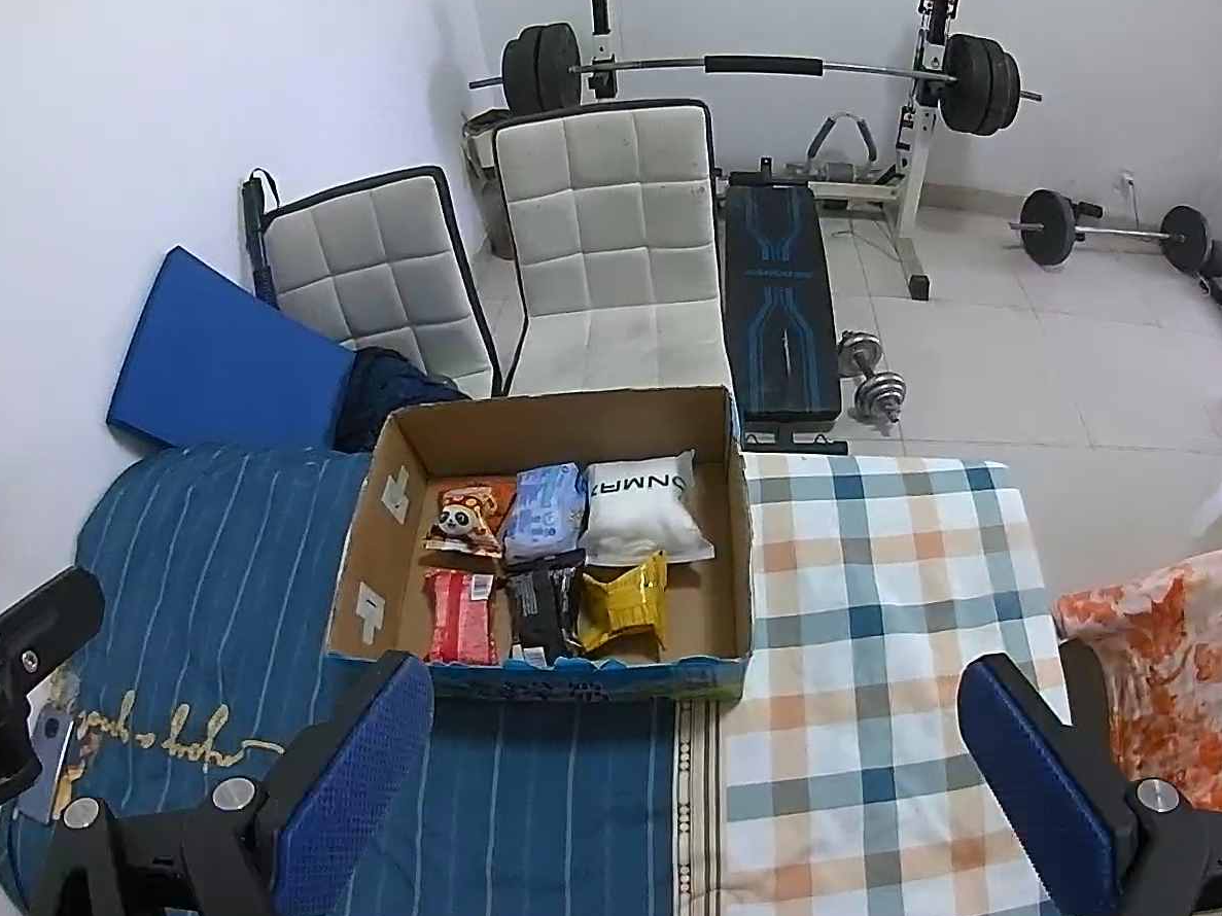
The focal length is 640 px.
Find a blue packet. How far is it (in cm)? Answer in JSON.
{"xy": [546, 517], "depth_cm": 54.8}
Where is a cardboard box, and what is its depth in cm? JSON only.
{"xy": [431, 448], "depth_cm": 60.5}
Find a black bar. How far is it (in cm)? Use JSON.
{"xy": [711, 62], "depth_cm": 150.7}
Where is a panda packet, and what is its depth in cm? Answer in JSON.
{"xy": [472, 513], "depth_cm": 55.8}
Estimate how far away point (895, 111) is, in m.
1.803
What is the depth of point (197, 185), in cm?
71.5
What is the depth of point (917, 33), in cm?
160.6
